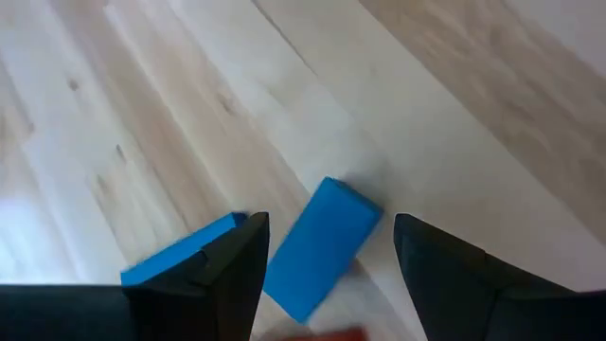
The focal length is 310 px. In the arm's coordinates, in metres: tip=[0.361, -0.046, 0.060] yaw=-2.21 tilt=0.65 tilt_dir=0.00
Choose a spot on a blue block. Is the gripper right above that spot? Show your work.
Blue block: pixel (322, 248)
Where the gripper would land: (351, 226)
Error right in the picture ≈ -0.013 m
Error up in the picture ≈ -0.010 m
Picture right, in the arm's axes = (cos(yaw), sin(yaw)) = (cos(-2.21), sin(-2.21)) = (-0.597, -0.803)
Picture up, in the arm's axes = (-sin(yaw), cos(yaw)) = (0.803, -0.597)
Move = error right × picture right + error up × picture up = -0.013 × (-0.597, -0.803) + (-0.010) × (0.803, -0.597) = (0.000, 0.016) m
New position = tip + move = (0.361, -0.046) + (0.000, 0.016) = (0.361, -0.030) m
Length of the move = √(0.000² + 0.016²) = 0.016 m
Lined up (within 0.02 m)? 0.016 < 0.02, so yes
